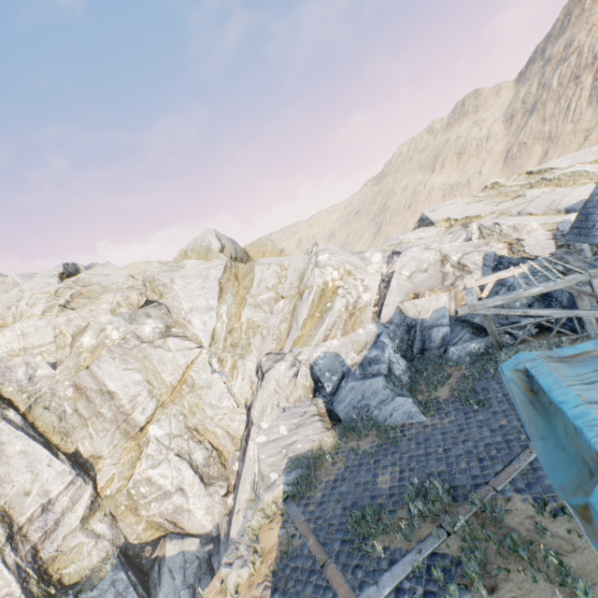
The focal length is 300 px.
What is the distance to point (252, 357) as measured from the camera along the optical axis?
19234 mm

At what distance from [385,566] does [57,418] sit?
832 inches

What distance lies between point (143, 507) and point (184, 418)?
508 centimetres

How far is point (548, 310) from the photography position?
26.7ft

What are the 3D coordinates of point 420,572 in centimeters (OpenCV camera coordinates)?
(229, 514, 562)

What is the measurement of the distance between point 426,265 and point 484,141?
80388 mm

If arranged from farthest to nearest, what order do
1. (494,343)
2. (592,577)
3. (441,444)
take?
(494,343)
(441,444)
(592,577)

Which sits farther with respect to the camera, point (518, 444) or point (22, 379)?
point (22, 379)

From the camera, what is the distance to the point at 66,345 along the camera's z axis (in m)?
20.6

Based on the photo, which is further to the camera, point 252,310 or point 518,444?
point 252,310

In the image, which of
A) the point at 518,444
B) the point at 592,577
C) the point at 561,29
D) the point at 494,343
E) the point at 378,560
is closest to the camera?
the point at 592,577

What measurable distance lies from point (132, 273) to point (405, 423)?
76.2 m

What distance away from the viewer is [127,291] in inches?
923

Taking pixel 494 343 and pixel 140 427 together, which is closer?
pixel 494 343

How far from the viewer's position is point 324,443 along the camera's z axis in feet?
34.2

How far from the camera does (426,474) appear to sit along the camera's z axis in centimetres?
768

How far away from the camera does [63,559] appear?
15.5 m

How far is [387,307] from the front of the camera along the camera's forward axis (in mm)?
16234

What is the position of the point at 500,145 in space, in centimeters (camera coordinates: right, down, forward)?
(4689, -3579, 6962)

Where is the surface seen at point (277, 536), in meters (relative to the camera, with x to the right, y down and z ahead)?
(-0.58, 6.28, 7.89)

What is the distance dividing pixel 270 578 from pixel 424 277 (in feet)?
48.1

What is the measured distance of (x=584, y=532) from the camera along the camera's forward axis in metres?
3.72

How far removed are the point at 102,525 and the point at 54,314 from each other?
45.2 ft
